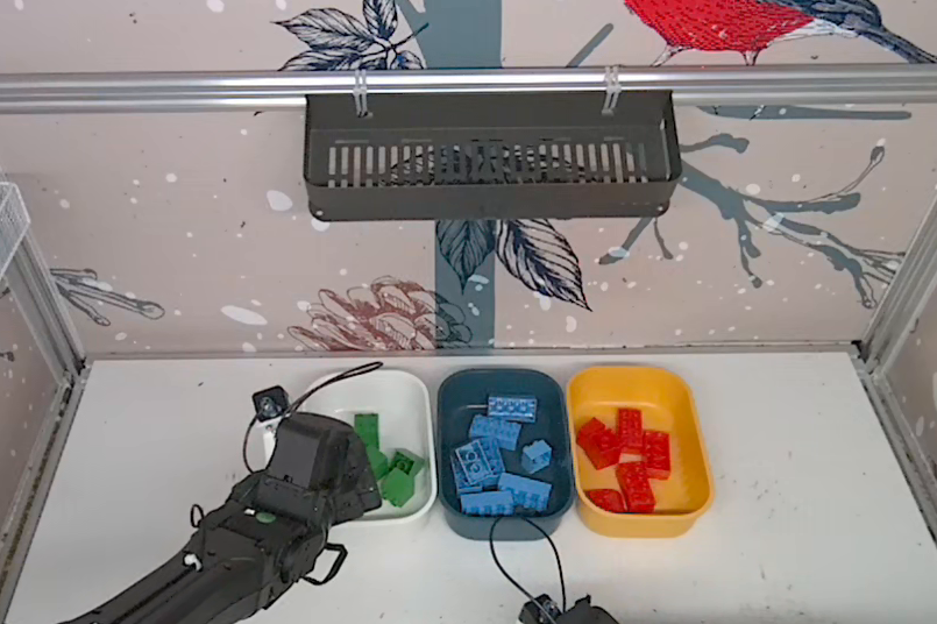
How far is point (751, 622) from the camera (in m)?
0.967
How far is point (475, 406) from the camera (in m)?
1.153
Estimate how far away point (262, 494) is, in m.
0.710
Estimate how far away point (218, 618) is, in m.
0.588
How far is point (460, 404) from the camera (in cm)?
113.3
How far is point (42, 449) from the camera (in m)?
1.195
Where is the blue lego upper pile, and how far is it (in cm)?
(525, 410), 115.1 cm
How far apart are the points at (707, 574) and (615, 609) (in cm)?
12.3
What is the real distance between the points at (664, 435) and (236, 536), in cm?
67.1
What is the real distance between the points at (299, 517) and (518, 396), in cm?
52.0
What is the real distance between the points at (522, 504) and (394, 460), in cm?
17.2
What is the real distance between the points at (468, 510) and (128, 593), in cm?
53.5
